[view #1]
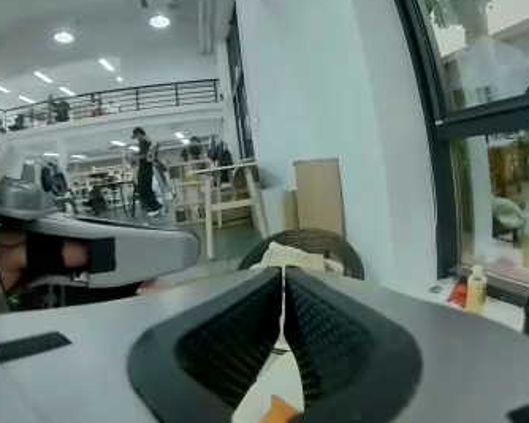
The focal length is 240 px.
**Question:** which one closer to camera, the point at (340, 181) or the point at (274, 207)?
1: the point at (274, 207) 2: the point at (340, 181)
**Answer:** 2: the point at (340, 181)

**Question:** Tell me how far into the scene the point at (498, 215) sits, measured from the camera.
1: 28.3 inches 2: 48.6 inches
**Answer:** 1: 28.3 inches

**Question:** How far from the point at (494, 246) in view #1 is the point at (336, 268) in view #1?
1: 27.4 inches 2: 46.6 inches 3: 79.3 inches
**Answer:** 1: 27.4 inches

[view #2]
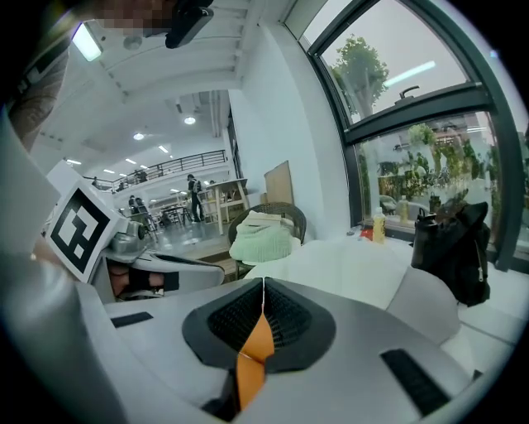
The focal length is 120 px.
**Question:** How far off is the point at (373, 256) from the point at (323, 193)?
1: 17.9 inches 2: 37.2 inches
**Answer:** 1: 17.9 inches

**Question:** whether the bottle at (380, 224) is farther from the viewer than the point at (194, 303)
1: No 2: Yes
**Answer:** 2: Yes

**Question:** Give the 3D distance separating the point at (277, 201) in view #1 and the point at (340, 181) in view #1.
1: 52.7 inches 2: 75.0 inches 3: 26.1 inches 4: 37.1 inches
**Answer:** 4: 37.1 inches

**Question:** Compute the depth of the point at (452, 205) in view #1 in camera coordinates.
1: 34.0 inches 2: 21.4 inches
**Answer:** 1: 34.0 inches

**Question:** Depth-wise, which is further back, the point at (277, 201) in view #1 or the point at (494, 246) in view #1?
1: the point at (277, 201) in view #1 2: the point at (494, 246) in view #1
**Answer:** 1: the point at (277, 201) in view #1

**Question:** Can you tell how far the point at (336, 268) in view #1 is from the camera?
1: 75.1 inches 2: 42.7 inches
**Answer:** 2: 42.7 inches

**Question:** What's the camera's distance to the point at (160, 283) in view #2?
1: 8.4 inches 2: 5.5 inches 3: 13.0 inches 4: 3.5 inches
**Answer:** 4: 3.5 inches

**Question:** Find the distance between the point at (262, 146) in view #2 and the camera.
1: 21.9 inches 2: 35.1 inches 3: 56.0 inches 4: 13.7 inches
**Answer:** 3: 56.0 inches

